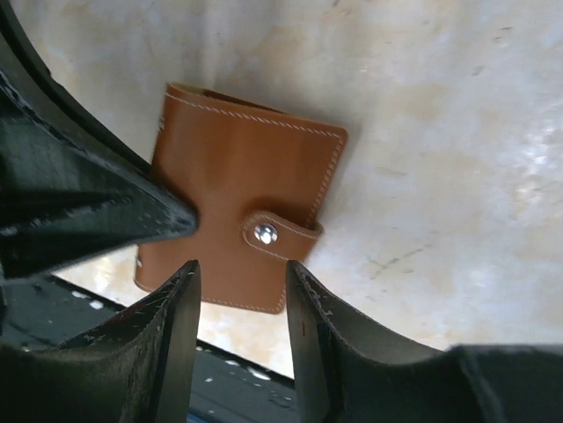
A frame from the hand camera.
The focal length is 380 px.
In this image, the depth of point (531, 57) is roughly 14.2 centimetres.
The range from the camera to point (151, 232) is 16.0 centimetres.
Between point (26, 341) and point (101, 18), the one closer to the camera is point (101, 18).
